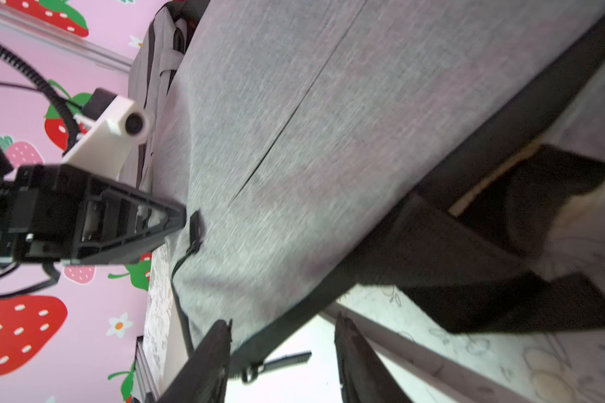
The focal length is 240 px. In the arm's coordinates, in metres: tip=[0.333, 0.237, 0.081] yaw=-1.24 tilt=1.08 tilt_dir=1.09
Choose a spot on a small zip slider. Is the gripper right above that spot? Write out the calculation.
Small zip slider: at (293, 359)
Spot straight below the gripper: (374, 313)
Offset right in the picture: about -0.061 m
Offset up in the picture: about -0.037 m
Picture right, in the arm's axes = (cos(yaw), sin(yaw)) = (cos(-1.24), sin(-1.24)) = (0.325, -0.946)
Picture up, in the arm's axes = (-sin(yaw), cos(yaw)) = (0.946, 0.325)
Move = offset right * picture right + offset up * picture up = -0.061 * (0.325, -0.946) + (-0.037) * (0.946, 0.325) = (-0.055, 0.046) m
Target = tip + move = (0.333, 0.237) + (-0.055, 0.046) = (0.278, 0.283) m
Distance to move = sqrt((-0.055)^2 + 0.046^2) = 0.072 m
Lined up (within 0.02 m)? 0.072 >= 0.02, so no
